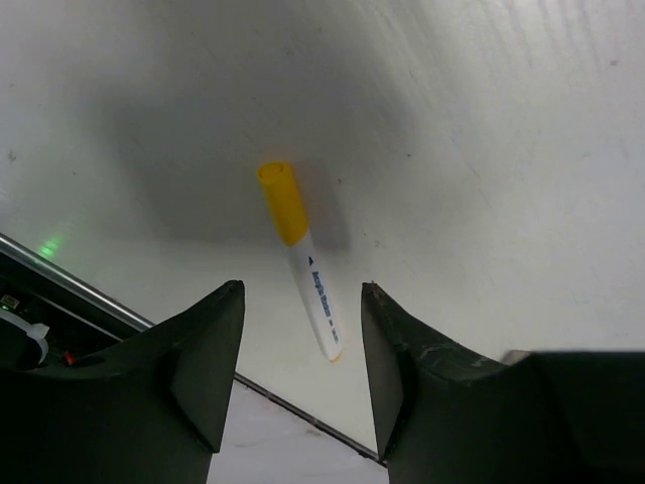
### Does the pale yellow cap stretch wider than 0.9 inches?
No

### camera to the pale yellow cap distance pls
5.3 inches

